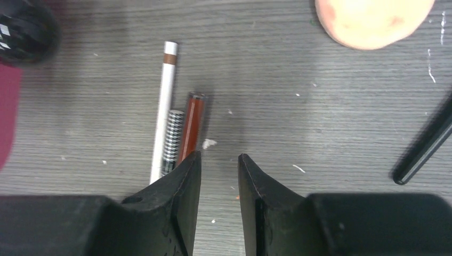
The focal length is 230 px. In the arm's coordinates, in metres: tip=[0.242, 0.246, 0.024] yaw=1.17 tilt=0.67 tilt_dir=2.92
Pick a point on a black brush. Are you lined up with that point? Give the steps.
Black brush: pixel (426, 152)
Spot straight below the gripper: (221, 152)
Error right in the picture ≈ 0.131 m
Error up in the picture ≈ 0.006 m
Picture right, in the arm's axes = (cos(yaw), sin(yaw)) = (cos(1.17), sin(1.17)) = (0.390, 0.921)
Picture up, in the arm's axes = (-sin(yaw), cos(yaw)) = (-0.921, 0.390)
Move = error right × picture right + error up × picture up = 0.131 × (0.390, 0.921) + 0.006 × (-0.921, 0.390) = (0.046, 0.123) m
New position = tip + move = (0.242, 0.246) + (0.046, 0.123) = (0.288, 0.369) m
Length of the move = √(0.046² + 0.123²) = 0.131 m
Lined up (within 0.02 m)? 0.131 ≥ 0.02, so no
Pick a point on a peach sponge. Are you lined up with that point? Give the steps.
Peach sponge: pixel (373, 18)
Spot straight below the gripper: (221, 152)
Error right in the picture ≈ 0.084 m
Error up in the picture ≈ 0.082 m
Picture right, in the arm's axes = (cos(yaw), sin(yaw)) = (cos(1.17), sin(1.17)) = (0.390, 0.921)
Picture up, in the arm's axes = (-sin(yaw), cos(yaw)) = (-0.921, 0.390)
Move = error right × picture right + error up × picture up = 0.084 × (0.390, 0.921) + 0.082 × (-0.921, 0.390) = (-0.043, 0.109) m
New position = tip + move = (0.242, 0.246) + (-0.043, 0.109) = (0.199, 0.355) m
Length of the move = √((-0.043)² + 0.109²) = 0.117 m
Lined up (within 0.02 m)? 0.117 ≥ 0.02, so no
